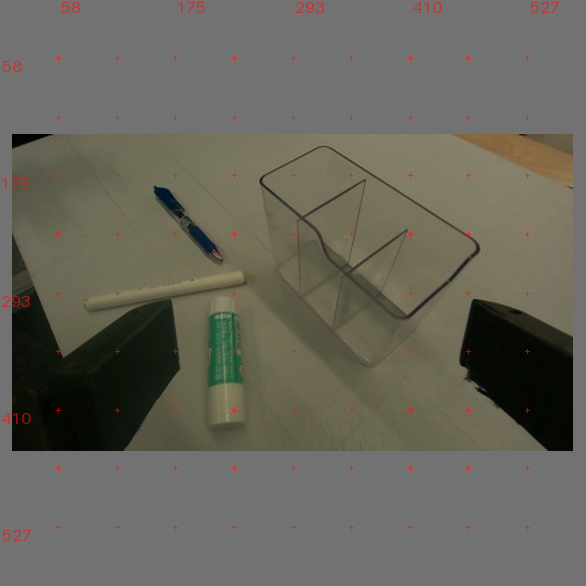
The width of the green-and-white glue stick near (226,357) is 2.3 cm.
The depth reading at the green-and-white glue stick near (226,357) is 20.7 cm.
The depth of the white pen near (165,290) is 25.8 cm.
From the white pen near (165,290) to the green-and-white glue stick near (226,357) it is 9.6 cm.
